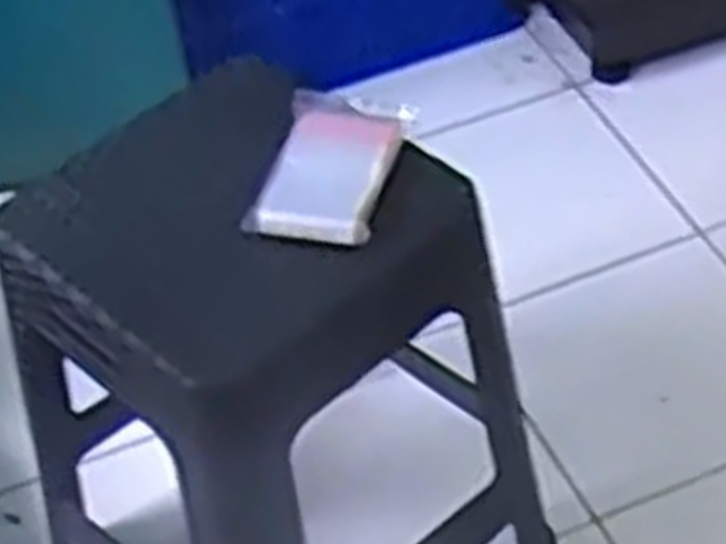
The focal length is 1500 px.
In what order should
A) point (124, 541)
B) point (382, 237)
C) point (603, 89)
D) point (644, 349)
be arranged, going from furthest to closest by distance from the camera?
1. point (603, 89)
2. point (644, 349)
3. point (124, 541)
4. point (382, 237)

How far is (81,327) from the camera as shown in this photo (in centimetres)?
106.4

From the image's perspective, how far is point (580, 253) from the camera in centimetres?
167.1

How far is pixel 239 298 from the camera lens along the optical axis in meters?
1.055

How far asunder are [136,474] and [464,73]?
0.656 m

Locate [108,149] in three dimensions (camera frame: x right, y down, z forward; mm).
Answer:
(-191, -91, 1136)

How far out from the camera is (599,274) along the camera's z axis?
1.656m

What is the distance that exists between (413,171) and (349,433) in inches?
17.13

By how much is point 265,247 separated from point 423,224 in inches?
4.45

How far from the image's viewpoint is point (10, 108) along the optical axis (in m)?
1.708

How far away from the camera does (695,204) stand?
5.614 ft

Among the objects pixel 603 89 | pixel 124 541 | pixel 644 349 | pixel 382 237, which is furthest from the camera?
pixel 603 89

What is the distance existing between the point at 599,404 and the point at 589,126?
0.394 metres

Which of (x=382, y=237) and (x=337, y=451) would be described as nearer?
(x=382, y=237)

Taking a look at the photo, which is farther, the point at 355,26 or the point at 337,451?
the point at 355,26

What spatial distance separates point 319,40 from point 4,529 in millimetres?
626

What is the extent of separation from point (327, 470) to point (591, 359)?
32.6 cm

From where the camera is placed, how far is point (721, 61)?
1868 mm

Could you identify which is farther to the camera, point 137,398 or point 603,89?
point 603,89

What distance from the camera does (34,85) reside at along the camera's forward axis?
5.543 ft

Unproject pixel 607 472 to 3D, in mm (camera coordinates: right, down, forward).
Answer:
(242, 198, 1472)

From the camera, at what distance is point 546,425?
1.509 m

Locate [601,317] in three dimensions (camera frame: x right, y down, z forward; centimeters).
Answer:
(25.8, 5.0, 162.0)
